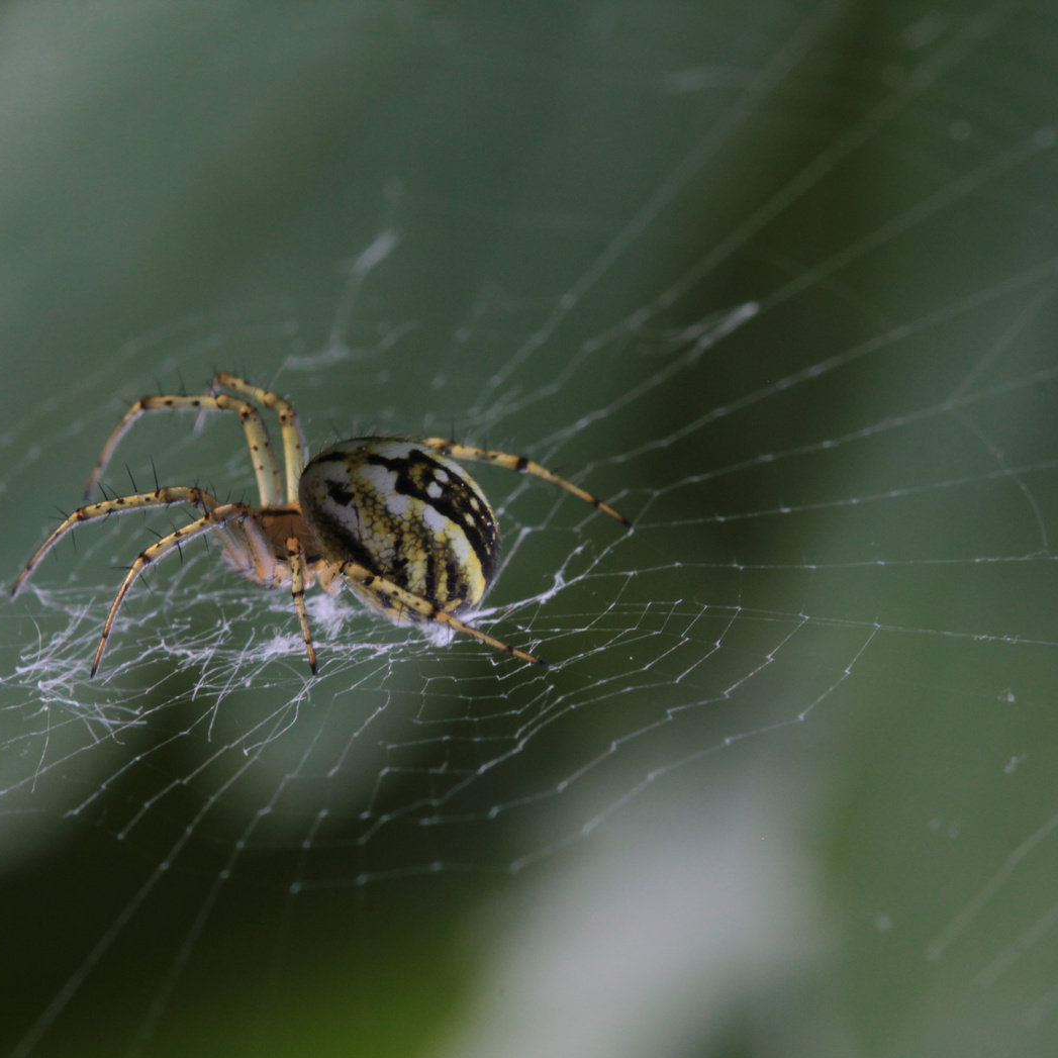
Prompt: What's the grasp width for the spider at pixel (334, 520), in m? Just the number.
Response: 0.006

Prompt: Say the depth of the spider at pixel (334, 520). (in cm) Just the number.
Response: 3.0

